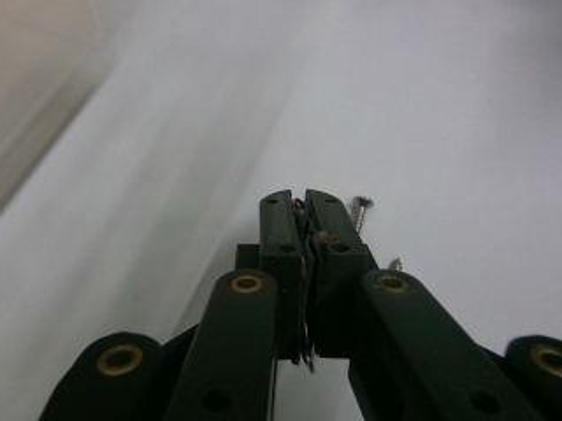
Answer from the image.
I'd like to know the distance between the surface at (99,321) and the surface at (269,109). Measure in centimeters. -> 9.1cm
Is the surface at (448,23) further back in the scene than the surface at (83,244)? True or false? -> True
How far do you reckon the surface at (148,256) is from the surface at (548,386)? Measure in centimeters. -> 9.8cm
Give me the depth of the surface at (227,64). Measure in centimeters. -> 15.0cm
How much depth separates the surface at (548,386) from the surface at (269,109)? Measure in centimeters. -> 8.8cm
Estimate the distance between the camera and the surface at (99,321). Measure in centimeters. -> 10.4cm
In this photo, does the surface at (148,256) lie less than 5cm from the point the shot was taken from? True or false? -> False
